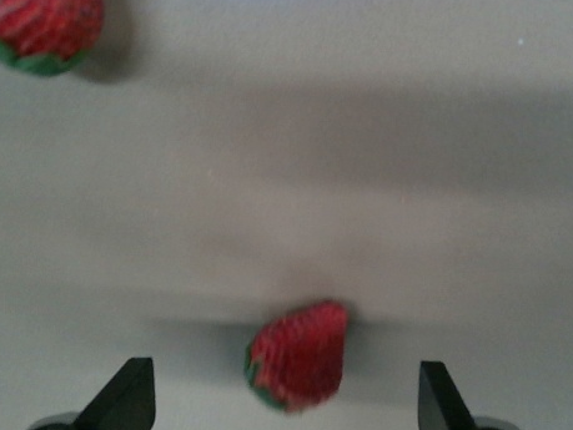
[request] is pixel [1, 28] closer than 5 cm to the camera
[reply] No
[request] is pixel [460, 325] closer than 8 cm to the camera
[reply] No
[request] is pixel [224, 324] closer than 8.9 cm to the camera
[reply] No
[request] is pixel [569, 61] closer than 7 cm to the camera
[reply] No
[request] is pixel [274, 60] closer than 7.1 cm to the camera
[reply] No
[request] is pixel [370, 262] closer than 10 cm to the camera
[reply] No
